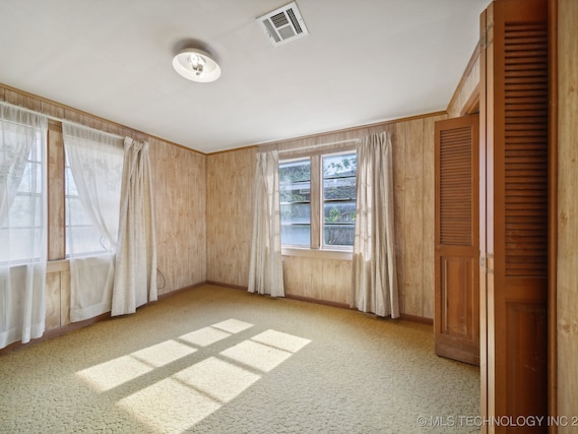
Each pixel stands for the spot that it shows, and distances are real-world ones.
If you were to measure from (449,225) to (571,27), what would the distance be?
1.51 meters

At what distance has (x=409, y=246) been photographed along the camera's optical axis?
3.07 meters

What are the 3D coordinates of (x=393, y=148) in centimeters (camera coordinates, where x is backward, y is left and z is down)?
(-315, -133, -87)

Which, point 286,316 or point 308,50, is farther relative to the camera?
point 286,316

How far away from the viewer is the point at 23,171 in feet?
7.09

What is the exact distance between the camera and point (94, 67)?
187 cm

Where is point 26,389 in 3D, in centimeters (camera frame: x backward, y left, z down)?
(-164, 193, 127)

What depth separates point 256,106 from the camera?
2617 mm

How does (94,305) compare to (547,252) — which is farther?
(94,305)

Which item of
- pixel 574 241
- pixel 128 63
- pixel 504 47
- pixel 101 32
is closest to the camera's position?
pixel 574 241

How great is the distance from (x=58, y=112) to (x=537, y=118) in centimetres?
397

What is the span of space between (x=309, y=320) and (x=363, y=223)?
1.44m

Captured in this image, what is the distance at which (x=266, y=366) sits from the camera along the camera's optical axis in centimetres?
206

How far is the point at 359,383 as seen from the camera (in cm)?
187

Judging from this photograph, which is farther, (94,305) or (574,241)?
(94,305)

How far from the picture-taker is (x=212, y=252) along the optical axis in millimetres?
4479

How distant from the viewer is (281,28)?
153cm

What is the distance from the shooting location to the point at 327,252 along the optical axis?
11.6 feet

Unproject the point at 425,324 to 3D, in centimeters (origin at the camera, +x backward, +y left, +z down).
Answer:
(-295, -162, 129)

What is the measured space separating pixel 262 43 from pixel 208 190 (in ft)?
10.6

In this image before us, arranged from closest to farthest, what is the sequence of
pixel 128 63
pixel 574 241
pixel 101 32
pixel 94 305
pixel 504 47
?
pixel 574 241 < pixel 504 47 < pixel 101 32 < pixel 128 63 < pixel 94 305

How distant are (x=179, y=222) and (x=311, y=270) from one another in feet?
7.72

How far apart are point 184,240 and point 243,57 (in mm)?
3159
